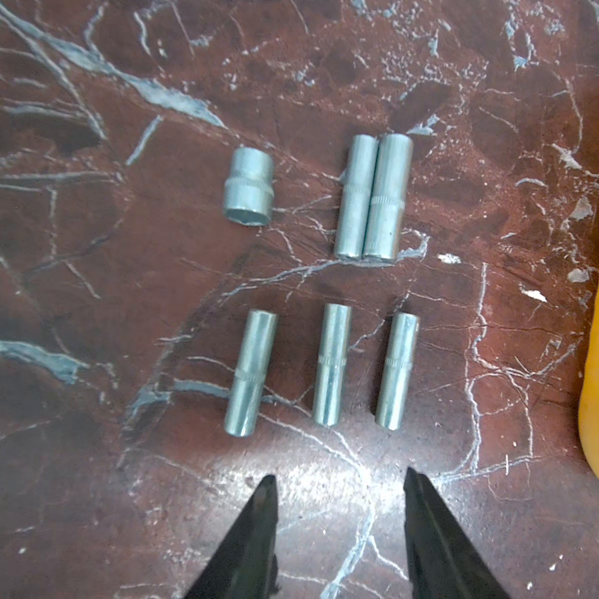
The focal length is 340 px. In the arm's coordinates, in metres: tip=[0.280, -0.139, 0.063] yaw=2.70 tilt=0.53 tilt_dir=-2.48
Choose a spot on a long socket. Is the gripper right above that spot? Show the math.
Long socket: at (262, 321)
Spot straight below the gripper: (313, 423)
Gap right in the picture ~ -0.021 m
Gap up in the picture ~ 0.043 m
Picture right, in the arm's axes = (cos(yaw), sin(yaw)) = (cos(2.70), sin(2.70)) = (-0.904, 0.427)
Picture up, in the arm's axes = (-sin(yaw), cos(yaw)) = (-0.427, -0.904)
Move = gap right * picture right + gap up * picture up = -0.021 * (-0.904, 0.427) + 0.043 * (-0.427, -0.904) = (0.001, -0.048) m
Goal = tip + move = (0.280, -0.139) + (0.001, -0.048) = (0.281, -0.187) m
Length of the move = sqrt(0.001**2 + (-0.048)**2) = 0.048 m
Lined up (within 0.02 m)? 0.048 >= 0.02, so no
